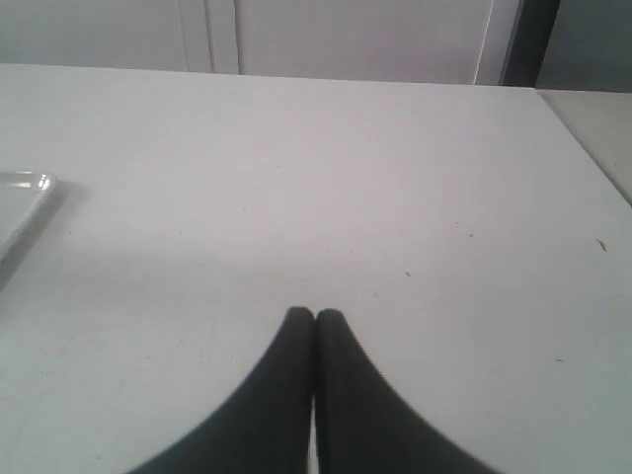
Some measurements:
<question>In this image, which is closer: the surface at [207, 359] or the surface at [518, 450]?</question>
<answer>The surface at [518, 450]</answer>
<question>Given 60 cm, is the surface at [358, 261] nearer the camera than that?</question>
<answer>Yes</answer>
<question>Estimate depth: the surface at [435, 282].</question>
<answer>36.2 cm</answer>
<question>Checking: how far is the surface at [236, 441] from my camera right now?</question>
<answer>6.5 cm</answer>
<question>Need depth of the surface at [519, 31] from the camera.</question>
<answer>97.0 cm</answer>
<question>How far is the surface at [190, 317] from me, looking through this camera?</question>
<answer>32.9 cm</answer>
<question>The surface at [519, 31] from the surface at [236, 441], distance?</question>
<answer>107.2 cm</answer>
